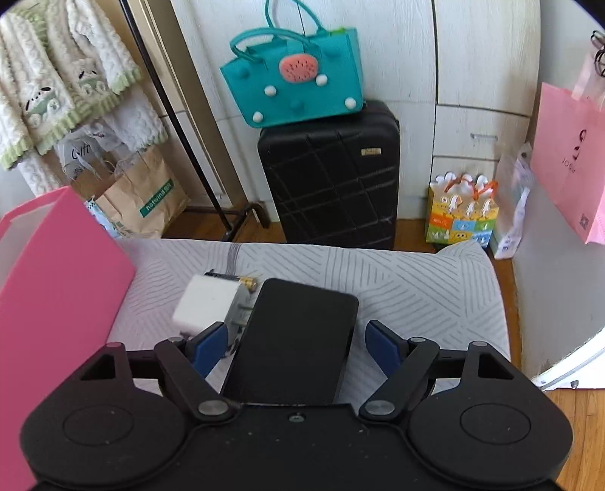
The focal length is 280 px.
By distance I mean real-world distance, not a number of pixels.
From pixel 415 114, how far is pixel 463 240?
0.465m

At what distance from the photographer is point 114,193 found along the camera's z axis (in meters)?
0.847

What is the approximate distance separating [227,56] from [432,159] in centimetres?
72.4

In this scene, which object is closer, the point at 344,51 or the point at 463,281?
the point at 463,281

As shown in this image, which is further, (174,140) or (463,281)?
(174,140)

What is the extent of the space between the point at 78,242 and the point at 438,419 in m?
0.241

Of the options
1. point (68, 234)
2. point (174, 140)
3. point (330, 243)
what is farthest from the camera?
point (174, 140)

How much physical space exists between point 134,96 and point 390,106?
0.910 m

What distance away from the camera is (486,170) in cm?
77.7

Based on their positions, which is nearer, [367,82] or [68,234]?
[68,234]

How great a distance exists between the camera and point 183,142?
684 mm

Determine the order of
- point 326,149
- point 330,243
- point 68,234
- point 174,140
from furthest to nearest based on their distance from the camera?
point 174,140 > point 330,243 > point 326,149 > point 68,234

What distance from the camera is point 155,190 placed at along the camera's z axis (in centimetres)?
97.3

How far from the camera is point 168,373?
67 mm

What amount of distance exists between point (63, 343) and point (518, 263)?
1169mm

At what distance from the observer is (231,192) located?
1.248 meters

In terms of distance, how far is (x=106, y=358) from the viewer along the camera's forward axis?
0.069 meters

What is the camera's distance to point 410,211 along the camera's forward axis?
3.334 ft

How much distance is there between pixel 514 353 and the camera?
2.258ft

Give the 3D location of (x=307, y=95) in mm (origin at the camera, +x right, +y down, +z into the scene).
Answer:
(26, -387, 564)

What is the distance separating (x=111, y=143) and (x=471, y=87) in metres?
1.467

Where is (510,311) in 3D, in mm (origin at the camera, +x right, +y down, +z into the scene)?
(748, 164, 764)

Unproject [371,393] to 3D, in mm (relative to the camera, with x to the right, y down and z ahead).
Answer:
(42, 73, 143)
